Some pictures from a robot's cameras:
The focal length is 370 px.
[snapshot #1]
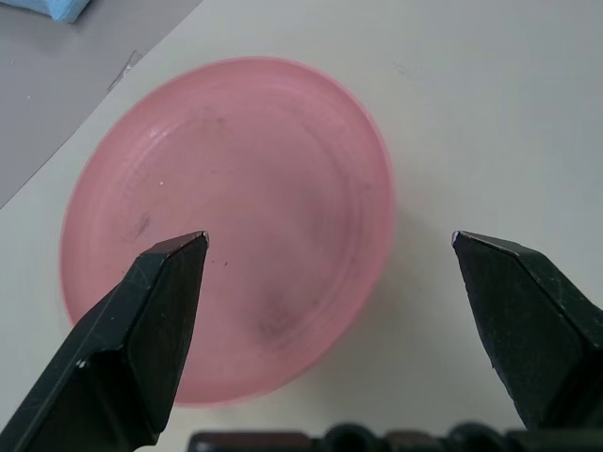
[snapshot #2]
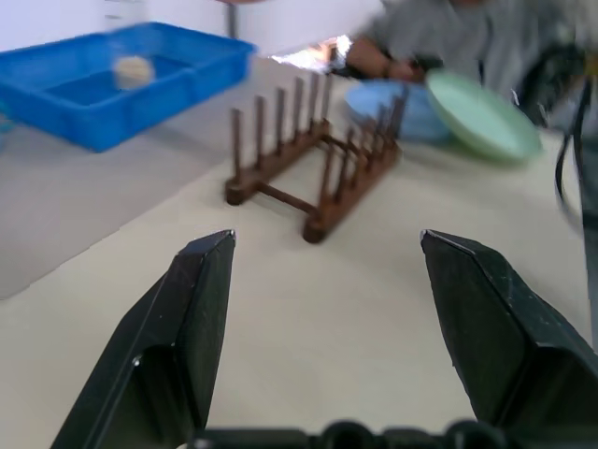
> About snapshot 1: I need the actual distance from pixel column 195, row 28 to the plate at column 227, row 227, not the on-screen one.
17.4 cm
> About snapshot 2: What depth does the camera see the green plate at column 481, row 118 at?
58.4 cm
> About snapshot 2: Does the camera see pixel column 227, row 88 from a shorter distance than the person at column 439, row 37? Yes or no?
yes
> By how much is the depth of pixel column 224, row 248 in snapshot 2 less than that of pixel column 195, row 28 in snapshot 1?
19.7 cm
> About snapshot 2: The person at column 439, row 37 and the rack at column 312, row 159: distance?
67.8 cm
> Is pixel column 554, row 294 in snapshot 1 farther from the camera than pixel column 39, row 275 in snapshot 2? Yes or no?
no
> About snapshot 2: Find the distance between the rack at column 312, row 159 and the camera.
46.4 cm
